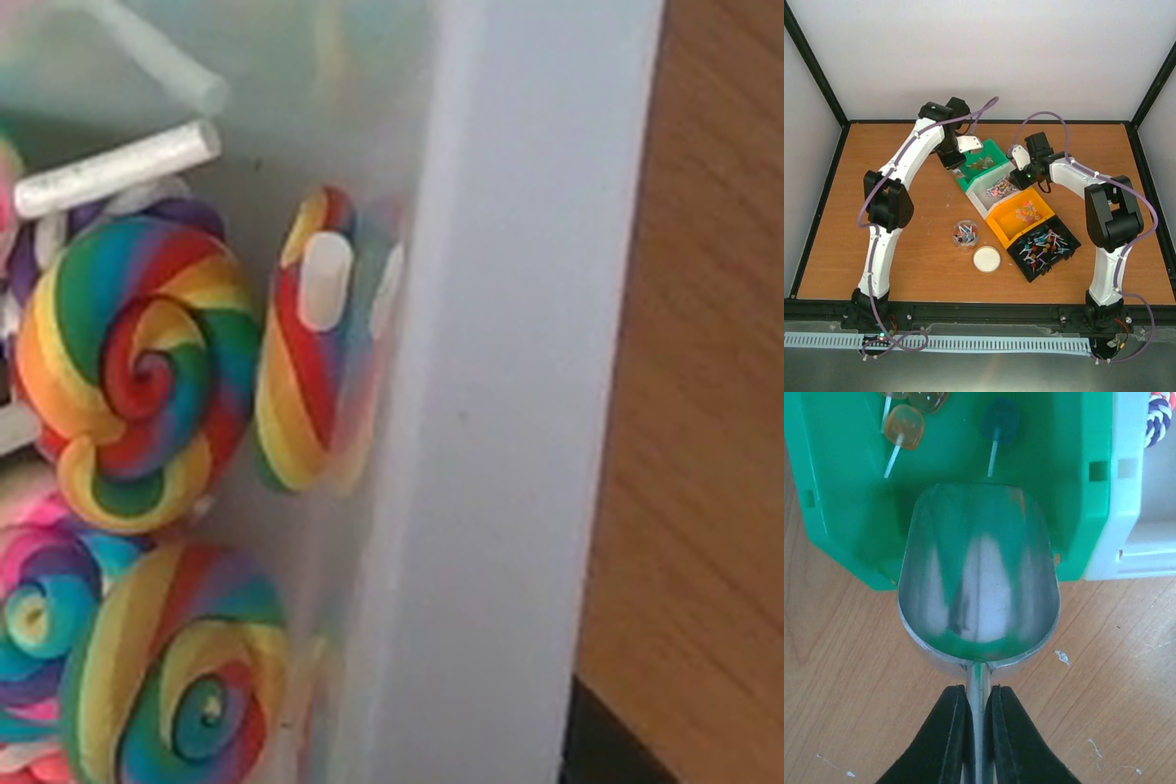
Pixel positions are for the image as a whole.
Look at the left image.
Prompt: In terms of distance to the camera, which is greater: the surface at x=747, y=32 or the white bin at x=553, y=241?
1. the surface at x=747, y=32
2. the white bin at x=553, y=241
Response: 1.

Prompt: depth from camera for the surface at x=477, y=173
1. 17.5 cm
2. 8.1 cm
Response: 2.

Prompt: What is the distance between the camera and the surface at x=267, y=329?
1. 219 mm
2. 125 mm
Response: 2.

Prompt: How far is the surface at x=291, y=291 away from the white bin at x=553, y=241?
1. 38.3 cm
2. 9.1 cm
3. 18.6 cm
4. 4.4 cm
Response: 4.

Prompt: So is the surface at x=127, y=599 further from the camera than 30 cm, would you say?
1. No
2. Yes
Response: 1.

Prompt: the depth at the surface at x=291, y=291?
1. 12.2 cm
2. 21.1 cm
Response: 1.

